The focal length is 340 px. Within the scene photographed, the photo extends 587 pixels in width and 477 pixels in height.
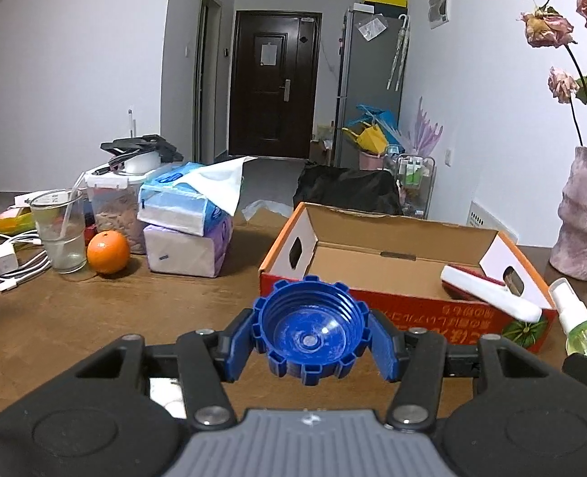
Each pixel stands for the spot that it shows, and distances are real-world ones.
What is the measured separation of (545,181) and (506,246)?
0.74 meters

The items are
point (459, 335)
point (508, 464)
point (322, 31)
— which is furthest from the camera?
point (322, 31)

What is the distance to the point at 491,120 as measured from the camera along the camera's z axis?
4.182 ft

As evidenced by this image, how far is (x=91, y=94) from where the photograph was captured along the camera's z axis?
2.32m

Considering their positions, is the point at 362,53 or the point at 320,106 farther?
the point at 320,106

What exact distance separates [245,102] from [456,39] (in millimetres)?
3406

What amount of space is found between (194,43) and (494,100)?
2.87m

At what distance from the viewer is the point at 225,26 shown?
3.72 meters

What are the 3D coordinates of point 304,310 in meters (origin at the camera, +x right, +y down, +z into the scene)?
(0.005, 0.034, 0.156)

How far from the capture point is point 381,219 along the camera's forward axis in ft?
1.70

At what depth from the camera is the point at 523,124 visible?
1.03 m

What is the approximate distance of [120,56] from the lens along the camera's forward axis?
220.8 centimetres

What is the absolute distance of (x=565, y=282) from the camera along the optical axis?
18.7 cm

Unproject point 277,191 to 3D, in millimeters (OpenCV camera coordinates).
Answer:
(-158, -461, 3276)

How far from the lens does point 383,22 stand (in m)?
2.47

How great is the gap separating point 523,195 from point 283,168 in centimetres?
329.4

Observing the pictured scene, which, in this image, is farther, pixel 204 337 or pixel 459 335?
pixel 459 335

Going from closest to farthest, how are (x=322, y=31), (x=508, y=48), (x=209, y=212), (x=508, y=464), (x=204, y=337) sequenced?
1. (x=508, y=464)
2. (x=204, y=337)
3. (x=209, y=212)
4. (x=508, y=48)
5. (x=322, y=31)

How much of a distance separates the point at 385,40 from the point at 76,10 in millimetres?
2801

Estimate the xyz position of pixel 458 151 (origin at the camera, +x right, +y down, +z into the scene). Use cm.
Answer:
(89.1, -47.5, 164.1)

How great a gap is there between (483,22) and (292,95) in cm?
344.3

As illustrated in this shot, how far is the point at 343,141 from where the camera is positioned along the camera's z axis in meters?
2.96

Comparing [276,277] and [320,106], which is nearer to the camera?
[276,277]
